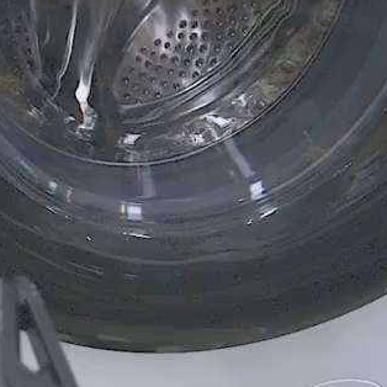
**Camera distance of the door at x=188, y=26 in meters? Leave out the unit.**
0.458

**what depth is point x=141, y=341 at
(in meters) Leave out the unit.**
0.492

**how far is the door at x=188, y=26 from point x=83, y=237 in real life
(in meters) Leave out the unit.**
0.170

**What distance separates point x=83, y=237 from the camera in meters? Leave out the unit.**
0.462

